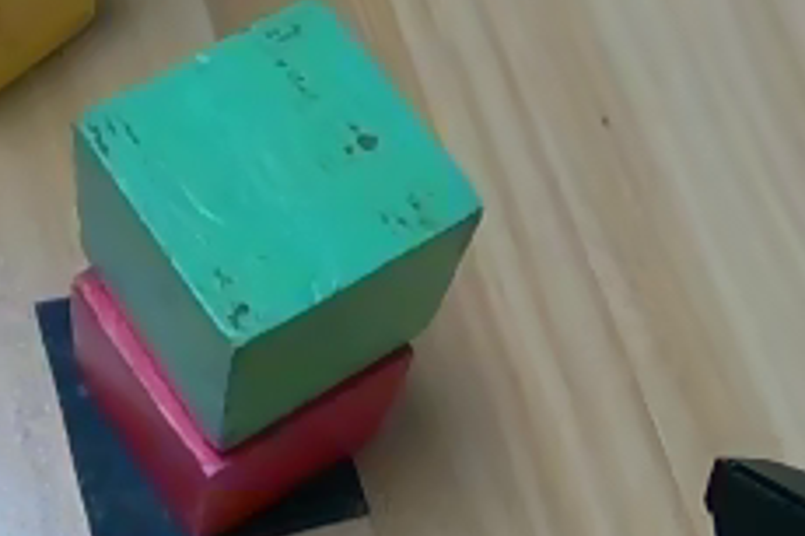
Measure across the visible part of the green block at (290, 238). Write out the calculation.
True size ≈ 4.8 cm
Opposite edges: (176, 67), (370, 358)
Size in pixels = √((370 - 176)² + (358 - 67)²) = 350 px
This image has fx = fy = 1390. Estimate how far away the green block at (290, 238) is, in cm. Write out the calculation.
Depth = focal length × true size / size in pixels = 1390 × 4.8 / 350 = 19.1 cm
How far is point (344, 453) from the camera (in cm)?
24.2
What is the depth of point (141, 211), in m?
0.175
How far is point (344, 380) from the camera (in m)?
0.208
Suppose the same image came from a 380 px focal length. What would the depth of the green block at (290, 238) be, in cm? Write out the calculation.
Depth = focal length × true size / size in pixels = 380 × 4.8 / 350 = 5.2 cm
